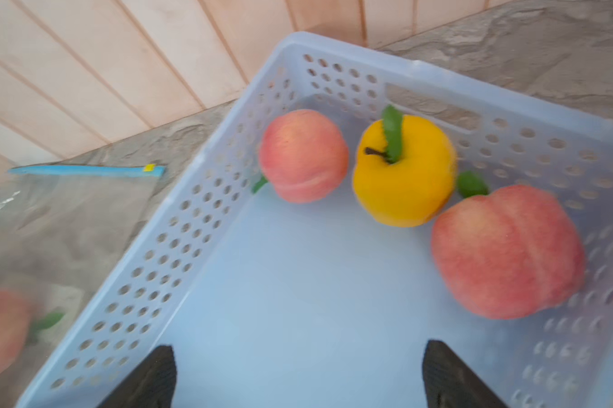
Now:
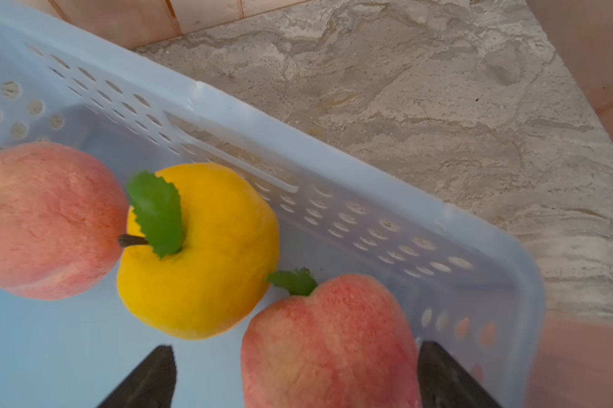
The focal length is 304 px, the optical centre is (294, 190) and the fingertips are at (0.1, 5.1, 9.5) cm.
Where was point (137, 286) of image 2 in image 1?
[368, 182]
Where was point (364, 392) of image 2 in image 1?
[536, 239]
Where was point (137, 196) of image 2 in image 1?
[385, 118]
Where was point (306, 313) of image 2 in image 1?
[488, 199]
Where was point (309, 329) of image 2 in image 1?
[491, 205]
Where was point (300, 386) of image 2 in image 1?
[487, 232]
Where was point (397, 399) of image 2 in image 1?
[563, 251]
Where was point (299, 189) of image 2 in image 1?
[476, 131]
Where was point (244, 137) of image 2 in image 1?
[445, 91]
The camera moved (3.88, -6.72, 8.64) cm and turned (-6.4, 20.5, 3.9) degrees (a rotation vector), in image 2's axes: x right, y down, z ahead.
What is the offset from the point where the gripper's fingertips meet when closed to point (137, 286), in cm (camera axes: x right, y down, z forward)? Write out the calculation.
In image 1: (368, 182)
Lens distortion: small
Without the rotation = (368, 182) rotated by (6.4, -20.5, -3.9) degrees = (256, 147)
Shift in y = 147 - 286 = -139 px
Pixels from centre = 147 - 190 = -43 px
Depth = (focal length × move down - pixels from centre × move ahead) / shift = (304 × (-6.72) - (-43) × 8.64) / (-139) = (-2042.88 - (-371.52)) / (-139) = -1671.36 / (-139) = 12.0 cm
Right of the camera ≈ -6.2 cm
Down from the camera ≈ 3.5 cm
Offset = (right, down, depth) - fingertips = (-6.2, 3.5, 12.0) - (0.1, 5.1, 9.5) = (-6.3, -1.6, 2.5) cm
Would the fingertips close on that exact spot? no
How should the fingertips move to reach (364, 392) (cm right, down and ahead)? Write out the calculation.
In image 1: (536, 239)
Lens distortion: small
Without the rotation = (536, 239) rotated by (6.4, -20.5, -3.9) degrees = (393, 189)
Shift in y = 189 - 392 = -203 px
Pixels from centre = 189 - 190 = -1 px
Depth = (focal length × move down - pixels from centre × move ahead) / shift = (304 × (-6.72) - (-1) × 8.64) / (-203) = (-2042.88 - (-8.64)) / (-203) = -2034.24 / (-203) = 10.0 cm
Right of the camera ≈ 2.3 cm
Down from the camera ≈ 6.2 cm
Offset = (right, down, depth) - fingertips = (2.3, 6.2, 10.0) - (0.1, 5.1, 9.5) = (2.2, 1.1, 0.5) cm
Would the fingertips close on that exact spot? maybe
